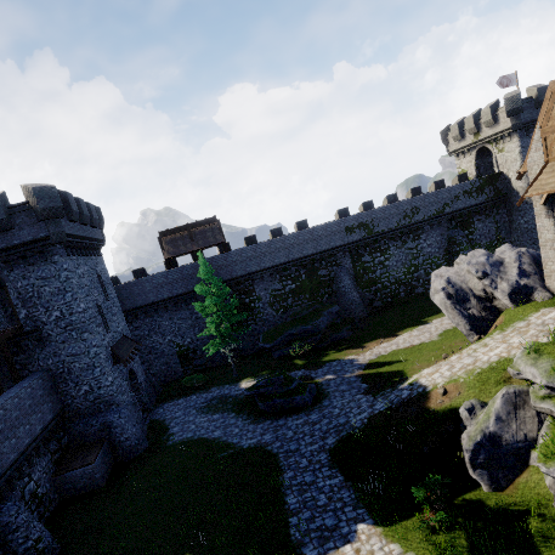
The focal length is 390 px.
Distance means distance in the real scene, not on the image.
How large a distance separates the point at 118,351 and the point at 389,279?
2837 centimetres

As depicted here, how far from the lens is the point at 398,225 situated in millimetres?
41655

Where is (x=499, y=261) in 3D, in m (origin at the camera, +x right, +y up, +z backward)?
(11.82, 0.72, -21.51)

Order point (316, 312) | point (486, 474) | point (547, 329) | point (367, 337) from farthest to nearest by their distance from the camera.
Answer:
point (316, 312), point (367, 337), point (547, 329), point (486, 474)

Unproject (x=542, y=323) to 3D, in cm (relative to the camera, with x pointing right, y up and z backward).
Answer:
(1122, -205, -1697)

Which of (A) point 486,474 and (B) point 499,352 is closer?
(A) point 486,474

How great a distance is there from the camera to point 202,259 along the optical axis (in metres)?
31.3

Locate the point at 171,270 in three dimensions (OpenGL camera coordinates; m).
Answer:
(-10.29, 0.56, -37.31)

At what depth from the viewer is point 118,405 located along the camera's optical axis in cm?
2400

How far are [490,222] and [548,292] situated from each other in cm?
2769

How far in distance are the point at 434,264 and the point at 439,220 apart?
4.62 metres

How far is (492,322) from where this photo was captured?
19.8 meters

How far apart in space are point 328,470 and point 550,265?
14.1 metres

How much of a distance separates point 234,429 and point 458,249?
3179 centimetres

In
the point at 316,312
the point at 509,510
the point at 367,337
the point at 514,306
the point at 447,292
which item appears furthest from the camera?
the point at 316,312

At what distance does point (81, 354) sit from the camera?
76.4 feet

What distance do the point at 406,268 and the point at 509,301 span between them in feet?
75.7

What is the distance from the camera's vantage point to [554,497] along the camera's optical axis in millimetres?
11321

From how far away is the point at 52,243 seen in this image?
22.3 metres

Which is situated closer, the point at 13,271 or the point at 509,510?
the point at 509,510

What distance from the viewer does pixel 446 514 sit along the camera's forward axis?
12.1 metres

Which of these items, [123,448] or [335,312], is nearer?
[123,448]

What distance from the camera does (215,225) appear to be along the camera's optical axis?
130ft
